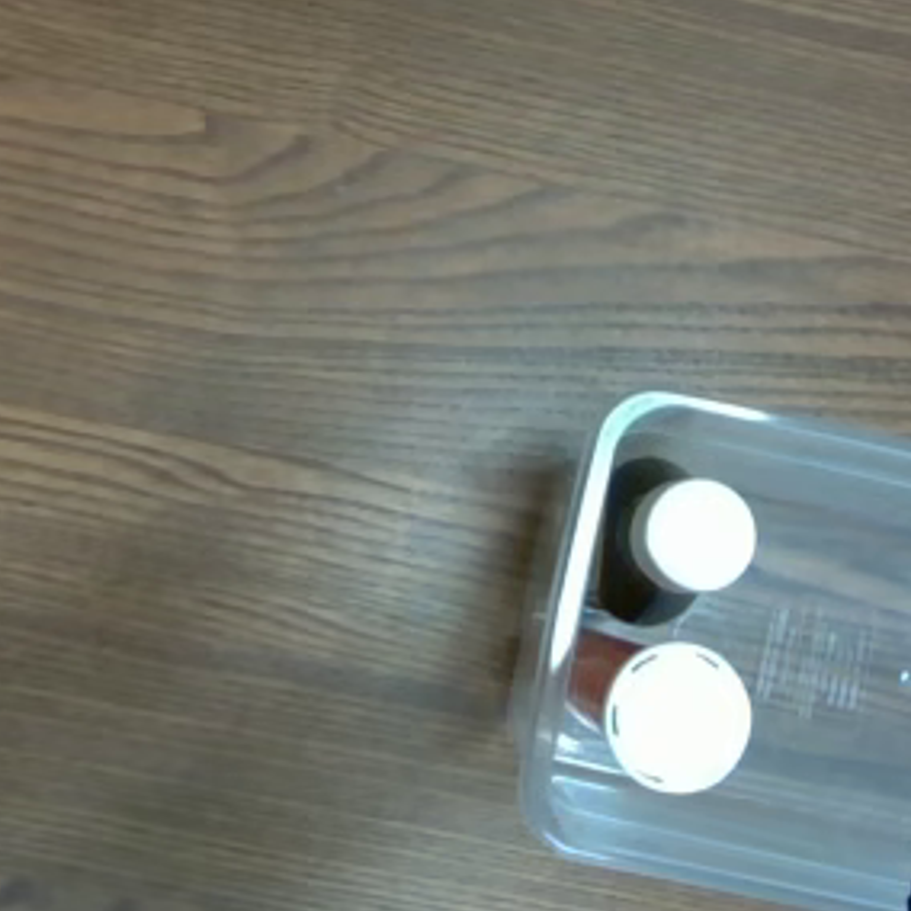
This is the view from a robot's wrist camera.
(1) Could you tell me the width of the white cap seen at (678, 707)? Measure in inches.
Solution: 1.3 in
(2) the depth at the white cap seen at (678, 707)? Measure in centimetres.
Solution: 24.0 cm
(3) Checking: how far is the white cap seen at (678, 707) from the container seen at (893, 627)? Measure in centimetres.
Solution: 19.5 cm
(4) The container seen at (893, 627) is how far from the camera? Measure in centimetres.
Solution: 39.3 cm
